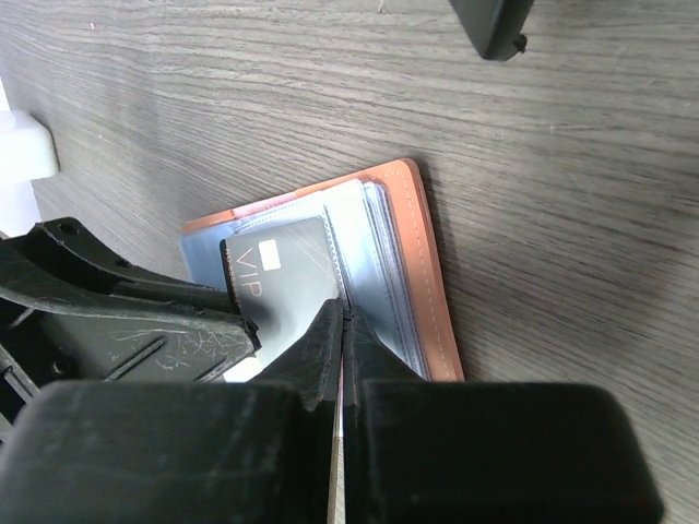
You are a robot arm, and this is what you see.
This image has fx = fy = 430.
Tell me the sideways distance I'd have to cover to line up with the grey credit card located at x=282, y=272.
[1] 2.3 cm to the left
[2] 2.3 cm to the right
[1]
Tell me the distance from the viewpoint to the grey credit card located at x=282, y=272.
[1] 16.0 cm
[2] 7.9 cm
[1]
